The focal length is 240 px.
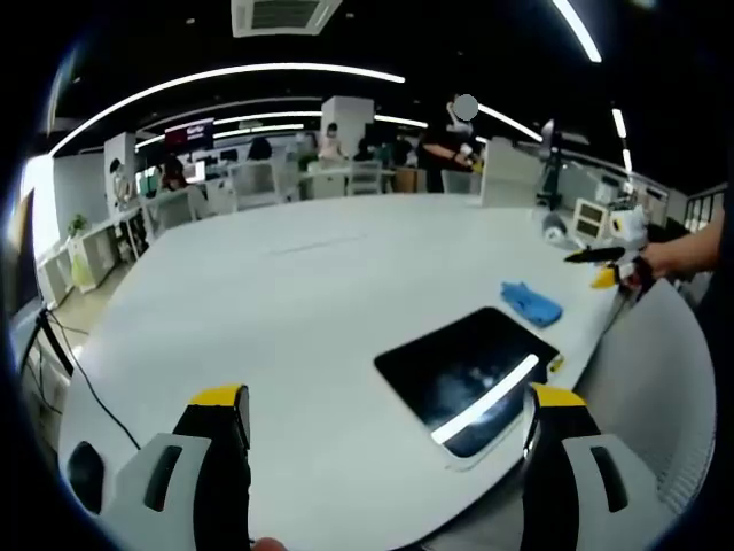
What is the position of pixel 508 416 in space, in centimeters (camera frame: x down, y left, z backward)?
(14.1, -13.5, -19.8)

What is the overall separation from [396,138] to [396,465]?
388.4 cm

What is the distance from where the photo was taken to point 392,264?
51.0 centimetres

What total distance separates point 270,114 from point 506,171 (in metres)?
3.043

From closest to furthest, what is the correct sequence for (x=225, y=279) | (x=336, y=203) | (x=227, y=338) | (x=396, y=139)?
(x=227, y=338)
(x=225, y=279)
(x=336, y=203)
(x=396, y=139)

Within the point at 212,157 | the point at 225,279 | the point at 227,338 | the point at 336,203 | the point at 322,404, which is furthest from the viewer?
the point at 212,157

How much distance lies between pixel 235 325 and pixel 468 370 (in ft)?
1.064

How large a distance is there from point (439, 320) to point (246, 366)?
0.892ft

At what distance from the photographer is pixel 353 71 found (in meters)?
2.320

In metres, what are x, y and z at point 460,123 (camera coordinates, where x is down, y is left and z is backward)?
(-1.243, -0.645, -1.557)

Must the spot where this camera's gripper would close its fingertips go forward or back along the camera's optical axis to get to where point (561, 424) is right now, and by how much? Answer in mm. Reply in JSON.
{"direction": "back", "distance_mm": 63}

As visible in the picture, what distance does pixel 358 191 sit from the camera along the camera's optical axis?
3176 millimetres

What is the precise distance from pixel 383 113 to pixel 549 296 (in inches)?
144.15

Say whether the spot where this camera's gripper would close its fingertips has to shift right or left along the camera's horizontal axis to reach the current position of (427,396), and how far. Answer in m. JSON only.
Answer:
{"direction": "right", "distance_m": 0.052}

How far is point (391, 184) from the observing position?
3417mm

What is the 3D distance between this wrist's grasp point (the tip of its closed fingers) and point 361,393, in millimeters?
129

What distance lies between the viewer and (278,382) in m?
0.236

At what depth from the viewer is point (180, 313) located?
318mm

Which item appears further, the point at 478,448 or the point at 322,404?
the point at 322,404

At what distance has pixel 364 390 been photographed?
0.237m

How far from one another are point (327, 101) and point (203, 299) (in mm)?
3457

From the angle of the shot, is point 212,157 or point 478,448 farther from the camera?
point 212,157

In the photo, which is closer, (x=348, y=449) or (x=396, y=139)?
(x=348, y=449)

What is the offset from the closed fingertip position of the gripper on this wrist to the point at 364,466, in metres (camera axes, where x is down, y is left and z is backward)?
(0.108, 0.010, -0.038)

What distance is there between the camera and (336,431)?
19.3cm

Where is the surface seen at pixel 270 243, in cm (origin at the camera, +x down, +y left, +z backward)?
(-9.8, 29.2, -60.2)

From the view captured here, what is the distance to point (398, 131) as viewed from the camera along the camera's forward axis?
3.219 metres
